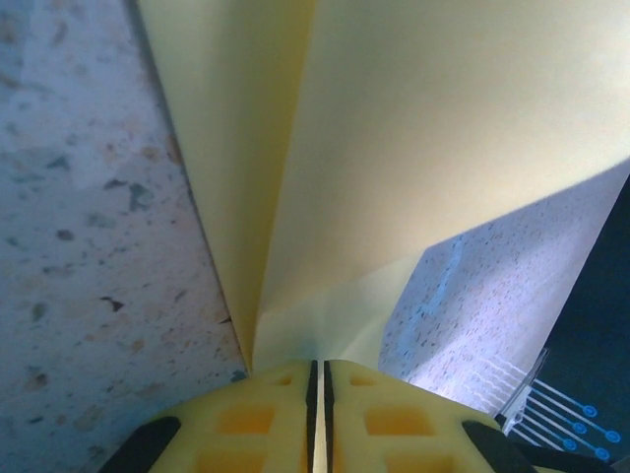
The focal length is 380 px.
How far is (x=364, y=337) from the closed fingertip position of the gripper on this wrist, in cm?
2.2

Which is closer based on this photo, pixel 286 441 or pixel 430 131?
pixel 286 441

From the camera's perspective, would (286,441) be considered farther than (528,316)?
No

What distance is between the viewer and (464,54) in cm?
7.8

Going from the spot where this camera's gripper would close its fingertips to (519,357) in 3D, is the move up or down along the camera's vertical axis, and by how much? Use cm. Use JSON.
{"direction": "down", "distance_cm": 9.4}

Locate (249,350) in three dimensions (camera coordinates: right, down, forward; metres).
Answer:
(-0.013, 0.023, 0.076)

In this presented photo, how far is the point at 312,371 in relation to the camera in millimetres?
84

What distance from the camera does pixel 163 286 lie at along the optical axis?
5.6 cm

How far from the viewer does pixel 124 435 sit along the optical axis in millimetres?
62

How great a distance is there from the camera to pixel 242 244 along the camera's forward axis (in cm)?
6.3

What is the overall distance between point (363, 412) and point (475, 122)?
70mm

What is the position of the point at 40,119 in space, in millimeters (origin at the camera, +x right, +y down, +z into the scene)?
(-28, -12, 38)

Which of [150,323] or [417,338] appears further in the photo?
[417,338]

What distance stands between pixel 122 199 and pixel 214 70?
0.020 metres

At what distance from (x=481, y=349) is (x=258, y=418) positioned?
212 millimetres

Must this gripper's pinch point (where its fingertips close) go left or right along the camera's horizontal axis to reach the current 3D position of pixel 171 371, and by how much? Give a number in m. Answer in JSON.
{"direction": "left", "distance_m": 0.025}

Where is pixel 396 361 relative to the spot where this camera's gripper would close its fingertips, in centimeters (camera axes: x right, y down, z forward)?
(2.8, 1.1, 4.6)

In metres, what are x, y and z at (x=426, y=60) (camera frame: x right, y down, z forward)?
(0.021, -0.033, 0.071)

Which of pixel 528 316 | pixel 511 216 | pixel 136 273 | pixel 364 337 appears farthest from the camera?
pixel 528 316

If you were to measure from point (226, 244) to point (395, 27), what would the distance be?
45mm

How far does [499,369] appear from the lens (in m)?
0.329

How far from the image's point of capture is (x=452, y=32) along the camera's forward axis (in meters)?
0.073

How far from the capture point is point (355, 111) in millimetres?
65

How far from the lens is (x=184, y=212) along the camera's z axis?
0.177ft

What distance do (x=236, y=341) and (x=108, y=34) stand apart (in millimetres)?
53

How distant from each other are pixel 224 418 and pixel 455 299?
11.9 centimetres

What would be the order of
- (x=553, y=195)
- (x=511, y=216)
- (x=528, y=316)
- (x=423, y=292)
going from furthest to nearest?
(x=528, y=316), (x=553, y=195), (x=511, y=216), (x=423, y=292)
